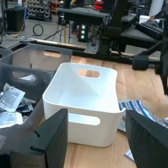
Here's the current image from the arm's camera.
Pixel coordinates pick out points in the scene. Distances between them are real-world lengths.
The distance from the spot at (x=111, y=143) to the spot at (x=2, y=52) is 0.429m.
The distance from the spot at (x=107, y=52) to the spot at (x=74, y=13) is 0.460m.
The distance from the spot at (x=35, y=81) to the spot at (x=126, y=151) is 0.259m.
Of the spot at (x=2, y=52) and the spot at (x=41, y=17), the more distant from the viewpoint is the spot at (x=41, y=17).
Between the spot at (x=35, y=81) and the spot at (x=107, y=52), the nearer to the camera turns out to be the spot at (x=35, y=81).
